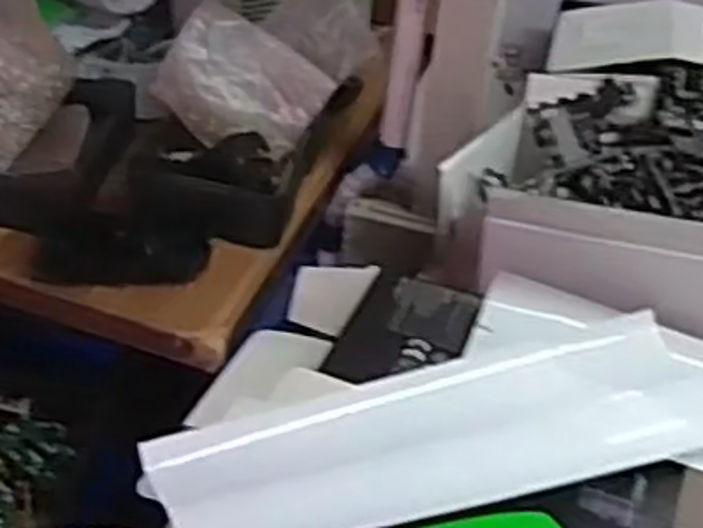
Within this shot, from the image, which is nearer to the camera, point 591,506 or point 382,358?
point 591,506

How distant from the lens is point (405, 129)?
2.566 feet

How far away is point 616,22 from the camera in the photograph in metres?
0.884

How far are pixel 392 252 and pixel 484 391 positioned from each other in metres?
0.279

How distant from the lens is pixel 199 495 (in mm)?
476

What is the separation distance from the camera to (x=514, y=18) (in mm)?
945

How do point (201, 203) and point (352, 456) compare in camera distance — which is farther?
point (201, 203)

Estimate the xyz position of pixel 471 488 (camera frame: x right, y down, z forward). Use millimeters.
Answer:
(52, 102, 519)

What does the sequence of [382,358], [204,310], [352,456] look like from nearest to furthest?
1. [352,456]
2. [382,358]
3. [204,310]

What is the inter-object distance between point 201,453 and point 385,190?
0.356 meters

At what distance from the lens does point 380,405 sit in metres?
0.545

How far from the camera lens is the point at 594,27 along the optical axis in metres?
0.889

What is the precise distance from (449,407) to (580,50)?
416 millimetres

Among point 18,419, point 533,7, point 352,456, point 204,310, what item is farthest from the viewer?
point 533,7

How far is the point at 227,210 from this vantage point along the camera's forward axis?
71.3 centimetres

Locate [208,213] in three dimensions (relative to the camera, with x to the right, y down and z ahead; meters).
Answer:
(-0.095, -0.033, 0.700)

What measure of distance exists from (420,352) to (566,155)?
0.206 meters

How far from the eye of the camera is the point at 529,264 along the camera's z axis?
24.54 inches

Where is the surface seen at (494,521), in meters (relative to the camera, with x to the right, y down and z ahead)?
(0.061, 0.114, 0.507)

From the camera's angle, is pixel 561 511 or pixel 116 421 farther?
pixel 116 421

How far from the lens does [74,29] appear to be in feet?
3.036

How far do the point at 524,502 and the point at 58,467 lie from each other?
35.4cm

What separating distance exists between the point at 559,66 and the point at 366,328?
0.349 m
